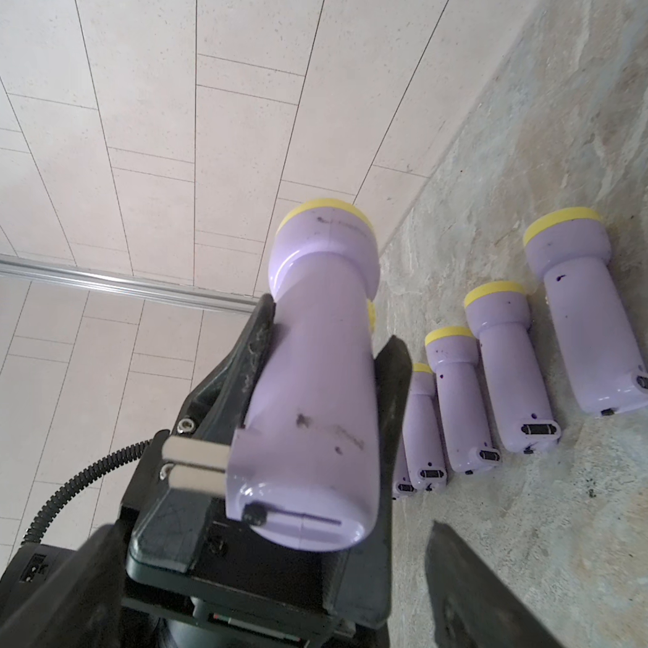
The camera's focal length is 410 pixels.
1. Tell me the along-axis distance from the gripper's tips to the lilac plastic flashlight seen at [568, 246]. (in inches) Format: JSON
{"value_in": 7.9}
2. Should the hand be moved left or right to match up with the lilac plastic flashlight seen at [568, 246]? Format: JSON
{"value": "right"}
